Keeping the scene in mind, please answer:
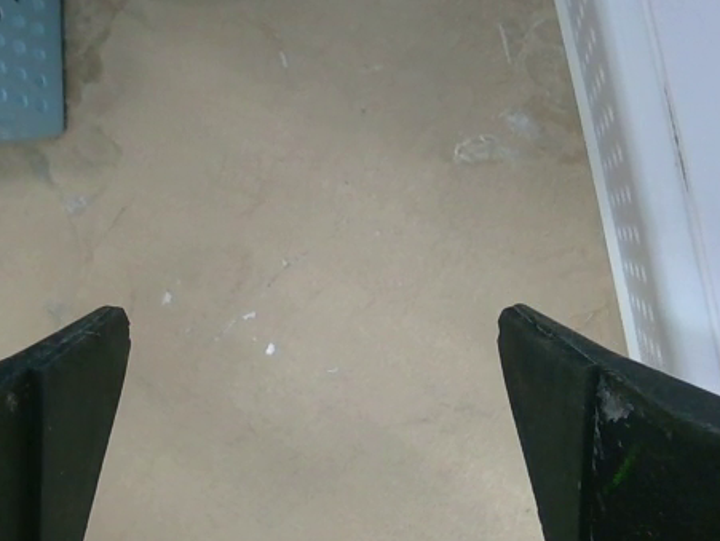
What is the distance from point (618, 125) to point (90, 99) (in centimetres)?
30.0

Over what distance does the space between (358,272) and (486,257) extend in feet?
0.213

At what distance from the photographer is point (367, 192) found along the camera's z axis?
32.2 cm

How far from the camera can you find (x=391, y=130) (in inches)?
12.47

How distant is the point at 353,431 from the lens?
333mm

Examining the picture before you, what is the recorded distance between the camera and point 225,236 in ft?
1.142

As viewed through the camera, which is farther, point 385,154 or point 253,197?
point 253,197

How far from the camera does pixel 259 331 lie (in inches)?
13.60

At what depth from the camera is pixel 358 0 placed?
12.50 inches

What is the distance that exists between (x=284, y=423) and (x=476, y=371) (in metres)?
0.109

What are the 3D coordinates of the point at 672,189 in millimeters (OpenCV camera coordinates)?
(100, -26, 206)

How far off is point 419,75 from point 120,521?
1.040 feet

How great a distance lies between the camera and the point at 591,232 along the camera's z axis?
0.961 feet

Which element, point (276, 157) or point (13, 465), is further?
point (276, 157)

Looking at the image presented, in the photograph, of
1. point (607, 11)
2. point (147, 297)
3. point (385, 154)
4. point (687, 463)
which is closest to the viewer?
point (687, 463)

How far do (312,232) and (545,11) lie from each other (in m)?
0.155

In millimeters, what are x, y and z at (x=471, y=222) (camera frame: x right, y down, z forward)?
(54, -23, 308)

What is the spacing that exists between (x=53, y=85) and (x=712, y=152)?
1.098ft

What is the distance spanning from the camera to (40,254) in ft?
1.275

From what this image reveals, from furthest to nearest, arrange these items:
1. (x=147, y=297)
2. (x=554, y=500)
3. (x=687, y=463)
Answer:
1. (x=147, y=297)
2. (x=554, y=500)
3. (x=687, y=463)

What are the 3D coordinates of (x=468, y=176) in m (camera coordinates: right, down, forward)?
(0.052, -0.046, 0.307)

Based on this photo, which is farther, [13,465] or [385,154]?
[385,154]

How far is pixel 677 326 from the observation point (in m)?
0.209
